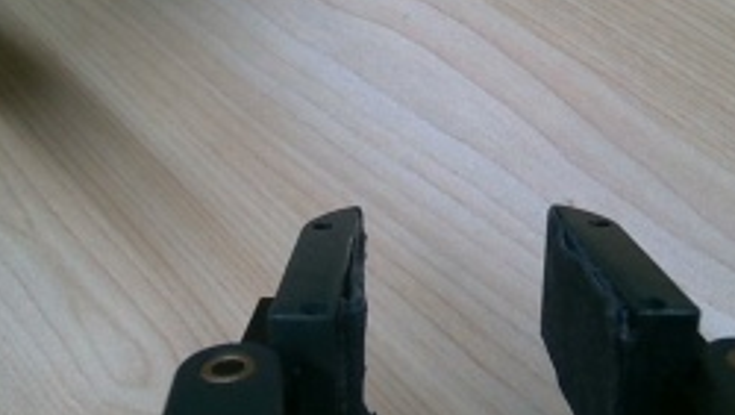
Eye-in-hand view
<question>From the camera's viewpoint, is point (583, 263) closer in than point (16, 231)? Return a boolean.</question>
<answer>True</answer>
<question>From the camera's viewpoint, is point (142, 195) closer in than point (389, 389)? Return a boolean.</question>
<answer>False</answer>
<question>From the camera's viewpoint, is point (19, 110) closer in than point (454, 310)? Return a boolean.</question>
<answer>False</answer>
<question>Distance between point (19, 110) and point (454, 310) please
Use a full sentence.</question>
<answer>Measured point to point, point (19, 110) and point (454, 310) are 5.5 in apart.</answer>
